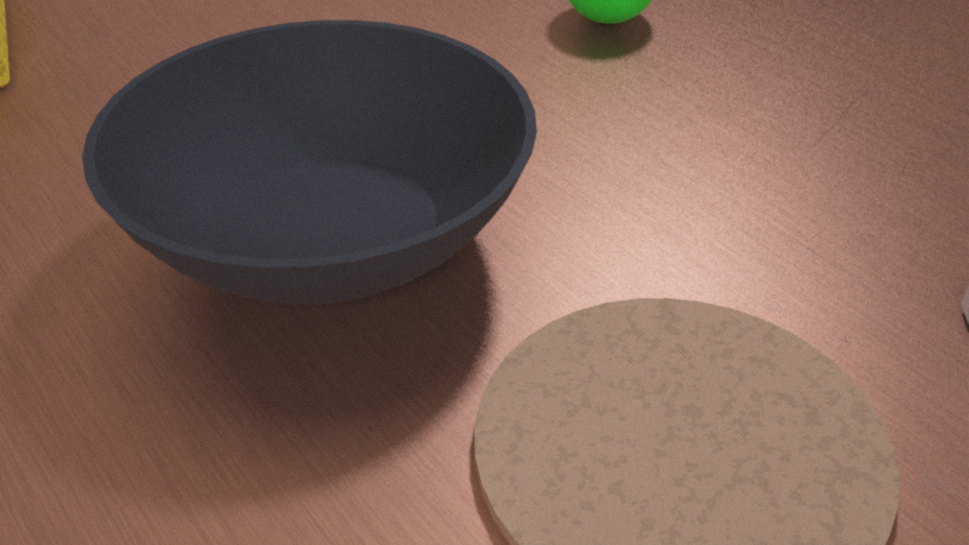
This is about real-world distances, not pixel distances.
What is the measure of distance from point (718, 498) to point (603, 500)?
26 millimetres

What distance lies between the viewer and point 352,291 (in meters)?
0.25

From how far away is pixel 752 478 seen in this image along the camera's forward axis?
0.23 m

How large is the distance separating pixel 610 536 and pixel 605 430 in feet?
0.10

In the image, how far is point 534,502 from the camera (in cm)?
22.6

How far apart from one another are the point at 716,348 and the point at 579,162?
0.312 ft

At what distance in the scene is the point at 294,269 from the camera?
0.24 meters

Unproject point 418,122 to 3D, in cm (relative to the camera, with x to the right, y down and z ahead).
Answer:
(-2.1, -4.8, 32.4)

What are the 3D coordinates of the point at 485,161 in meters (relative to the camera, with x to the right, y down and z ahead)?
(0.000, -0.033, 0.300)

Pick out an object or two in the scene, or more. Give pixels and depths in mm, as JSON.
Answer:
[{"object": "bowl", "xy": [311, 157], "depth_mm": 327}]

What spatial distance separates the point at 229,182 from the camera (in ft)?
1.03

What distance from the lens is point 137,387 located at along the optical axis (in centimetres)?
25.8

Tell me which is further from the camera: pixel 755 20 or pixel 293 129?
pixel 755 20

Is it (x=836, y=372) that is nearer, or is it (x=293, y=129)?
(x=836, y=372)

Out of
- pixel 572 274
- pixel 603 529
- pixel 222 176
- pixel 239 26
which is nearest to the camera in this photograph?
pixel 603 529

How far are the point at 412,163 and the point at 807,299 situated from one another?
0.13m

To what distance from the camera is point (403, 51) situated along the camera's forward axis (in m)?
0.32

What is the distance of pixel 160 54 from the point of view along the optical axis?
1.277 feet
